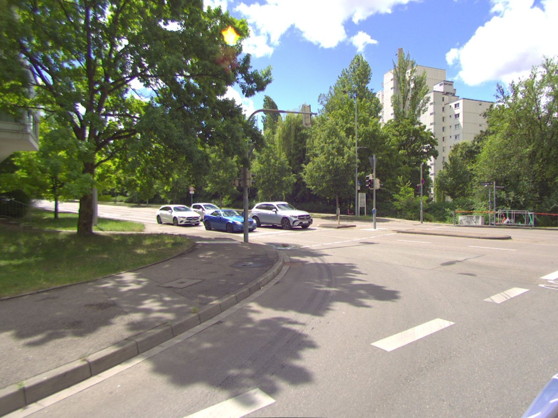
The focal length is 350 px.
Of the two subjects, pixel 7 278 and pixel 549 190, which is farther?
pixel 549 190

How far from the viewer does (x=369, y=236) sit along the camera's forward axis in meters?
16.1

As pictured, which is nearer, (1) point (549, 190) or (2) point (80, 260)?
(2) point (80, 260)

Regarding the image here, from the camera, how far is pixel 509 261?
9253 mm

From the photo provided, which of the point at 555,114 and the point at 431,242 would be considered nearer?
the point at 431,242

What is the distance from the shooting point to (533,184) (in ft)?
110

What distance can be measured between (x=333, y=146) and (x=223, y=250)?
2192cm

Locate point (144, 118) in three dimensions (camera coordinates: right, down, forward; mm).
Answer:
(-3276, -2124, 8501)

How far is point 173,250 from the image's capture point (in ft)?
32.0

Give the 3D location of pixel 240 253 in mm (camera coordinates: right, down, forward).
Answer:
(-1128, 1239, 10148)

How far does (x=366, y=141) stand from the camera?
116ft

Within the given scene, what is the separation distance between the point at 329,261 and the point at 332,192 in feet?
77.4

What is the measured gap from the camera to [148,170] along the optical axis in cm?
1754

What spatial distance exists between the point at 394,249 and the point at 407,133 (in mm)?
34698

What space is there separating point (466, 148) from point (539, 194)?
1614 cm

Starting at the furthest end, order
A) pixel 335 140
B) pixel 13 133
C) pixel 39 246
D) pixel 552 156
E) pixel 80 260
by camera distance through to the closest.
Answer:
pixel 552 156 → pixel 335 140 → pixel 13 133 → pixel 39 246 → pixel 80 260

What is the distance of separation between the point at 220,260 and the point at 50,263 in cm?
368

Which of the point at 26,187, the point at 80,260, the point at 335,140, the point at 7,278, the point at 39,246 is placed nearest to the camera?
the point at 7,278

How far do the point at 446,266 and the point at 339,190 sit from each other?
74.8 feet

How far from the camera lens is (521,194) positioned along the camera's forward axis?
3208 cm

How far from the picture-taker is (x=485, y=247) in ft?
39.9

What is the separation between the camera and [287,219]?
21.0 meters

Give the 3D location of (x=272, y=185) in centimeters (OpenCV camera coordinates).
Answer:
(-62, -235, 3625)
